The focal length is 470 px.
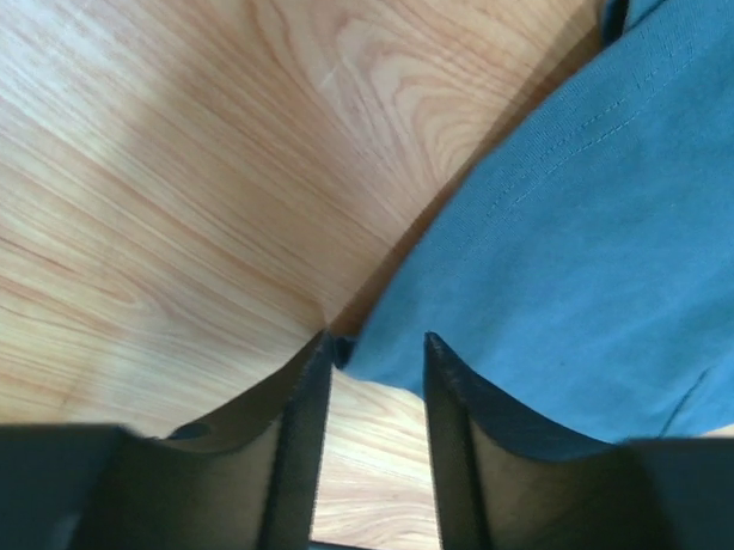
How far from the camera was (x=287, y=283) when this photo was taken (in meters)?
0.134

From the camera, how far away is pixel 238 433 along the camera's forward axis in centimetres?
7.3

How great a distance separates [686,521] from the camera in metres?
0.029

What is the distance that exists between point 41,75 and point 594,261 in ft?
0.532

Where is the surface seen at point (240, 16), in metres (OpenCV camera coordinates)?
(-0.026, -0.053, 0.096)

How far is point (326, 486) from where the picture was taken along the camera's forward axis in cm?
19.5

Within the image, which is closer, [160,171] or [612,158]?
[160,171]

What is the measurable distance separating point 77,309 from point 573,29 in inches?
5.73

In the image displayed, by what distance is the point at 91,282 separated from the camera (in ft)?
0.381

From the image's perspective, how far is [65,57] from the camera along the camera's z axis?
0.091 m

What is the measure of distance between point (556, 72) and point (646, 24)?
2.2 centimetres

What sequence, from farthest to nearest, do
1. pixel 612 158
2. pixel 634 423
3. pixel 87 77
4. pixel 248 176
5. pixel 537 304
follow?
1. pixel 634 423
2. pixel 537 304
3. pixel 612 158
4. pixel 248 176
5. pixel 87 77

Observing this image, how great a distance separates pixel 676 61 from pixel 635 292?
8.7 cm

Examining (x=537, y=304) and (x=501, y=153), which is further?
(x=537, y=304)

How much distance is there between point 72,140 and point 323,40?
57 millimetres

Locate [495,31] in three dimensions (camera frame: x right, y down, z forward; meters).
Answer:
(0.031, -0.059, 0.113)

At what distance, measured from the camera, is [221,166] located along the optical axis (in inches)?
4.37

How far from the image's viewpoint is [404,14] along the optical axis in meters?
0.105

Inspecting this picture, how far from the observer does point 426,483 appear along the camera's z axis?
219 millimetres

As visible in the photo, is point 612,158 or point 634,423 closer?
point 612,158

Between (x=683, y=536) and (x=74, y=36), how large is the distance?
0.115 m

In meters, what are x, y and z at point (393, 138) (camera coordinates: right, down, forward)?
(0.007, -0.035, 0.120)

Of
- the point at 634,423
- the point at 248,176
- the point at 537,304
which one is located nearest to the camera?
the point at 248,176
